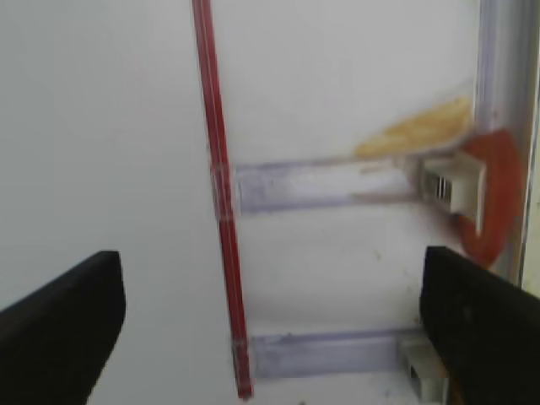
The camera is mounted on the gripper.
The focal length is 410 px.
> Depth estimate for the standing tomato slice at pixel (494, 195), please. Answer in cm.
22.4 centimeters
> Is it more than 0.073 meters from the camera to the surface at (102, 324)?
yes
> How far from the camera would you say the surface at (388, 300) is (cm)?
29.7 centimeters
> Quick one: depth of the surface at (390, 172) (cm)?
26.9 centimeters
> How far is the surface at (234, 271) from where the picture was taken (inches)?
11.4 inches
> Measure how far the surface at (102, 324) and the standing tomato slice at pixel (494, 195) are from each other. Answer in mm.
203 millimeters
